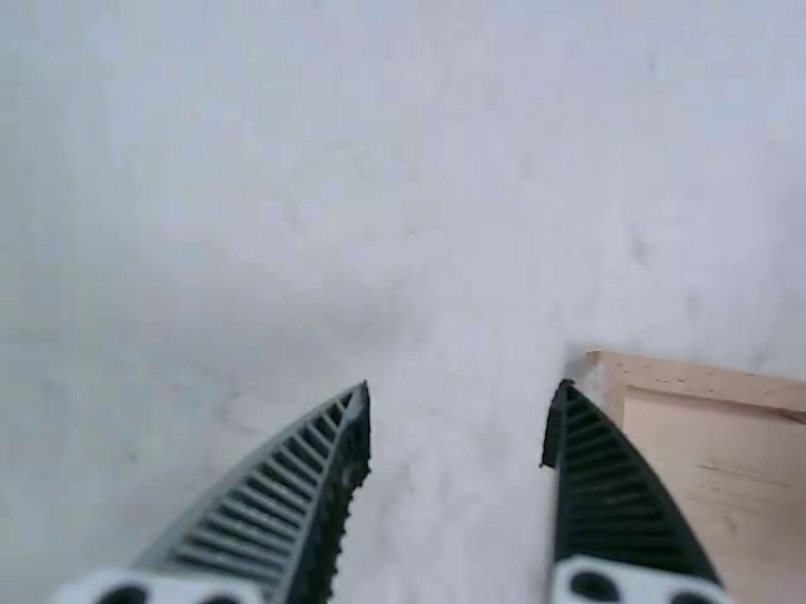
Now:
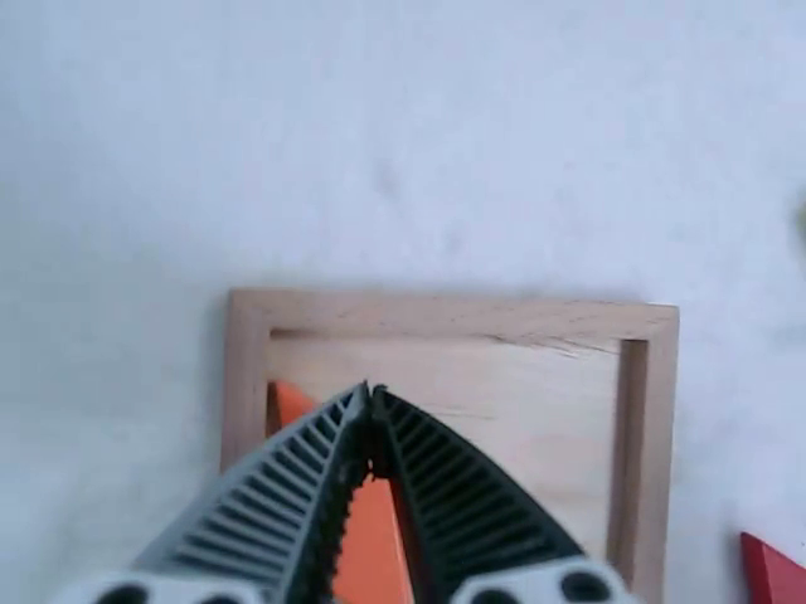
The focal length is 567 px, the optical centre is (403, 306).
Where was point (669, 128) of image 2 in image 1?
out of view
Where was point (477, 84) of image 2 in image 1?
[702, 180]
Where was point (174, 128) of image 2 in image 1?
[481, 198]
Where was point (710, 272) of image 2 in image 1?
out of view
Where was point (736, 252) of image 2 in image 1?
out of view
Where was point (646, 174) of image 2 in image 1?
out of view
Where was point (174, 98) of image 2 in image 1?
[482, 177]
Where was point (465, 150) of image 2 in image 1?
[694, 227]
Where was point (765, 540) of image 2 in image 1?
out of view
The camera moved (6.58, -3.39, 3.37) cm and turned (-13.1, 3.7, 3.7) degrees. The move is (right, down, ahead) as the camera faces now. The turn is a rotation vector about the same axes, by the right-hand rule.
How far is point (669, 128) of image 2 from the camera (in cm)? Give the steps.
Same point in image 1: out of view, so can't triangulate
Estimated depth ≈ 16.4 cm
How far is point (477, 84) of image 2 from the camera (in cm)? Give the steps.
Same point in image 1: (702, 180)
Lens distortion: small
Without the rotation = (702, 180) rotated by (13.1, -3.7, -3.7) degrees = (666, 21)
Disparity in x = 666 − 477 = 189 px
Pixels from centre = 666 − 403 = 263 px
Depth = (focal length × move right − pixels from centre × move ahead) / disparity = (567 × 6.58 − 263 × 3.37) / 189 = (3730.86 − 886.31) / 189 = 2844.55 / 189 = 15.1 cm
